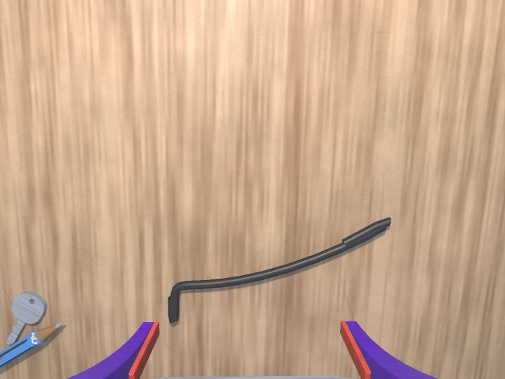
> After a 6.3cm push forward along its pointing axis, is the end effector still shy of the spot at (293, 363)? Format: JSON
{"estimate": true}
> After a 20cm push forward along its pointing axis, is the end effector still shy of the key at pixel (26, 312)? Format: JSON
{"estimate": false}
> After a 23cm push forward along its pointing axis, is the end effector still shy of the spot at (403, 149)? Format: JSON
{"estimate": false}
> After a 20cm push forward along its pointing axis, is the end effector still shy of the spot at (348, 166)? Format: JSON
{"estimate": false}
> Where do I need to move, side to side and up and down, to be pointing at the spot at (348, 166) (centimetres)? Format: JSON Count left and down as positive.
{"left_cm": -6.7, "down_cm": -5.6}
> Measure the sideways offset of the spot at (403, 149) from the jaws. Use centimetres. Format: JSON Count left as positive.
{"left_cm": -10.5}
> Lining up with the spot at (293, 363) — what's the left/right and up/down move for the gripper (centimetres)? Format: JSON Use signs: + is left and down.
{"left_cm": -3.3, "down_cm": 9.4}
> teleop check: sideways distance from claw to the key at pixel (26, 312) (centimetres)? Format: JSON Count left as positive.
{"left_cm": 16.2}
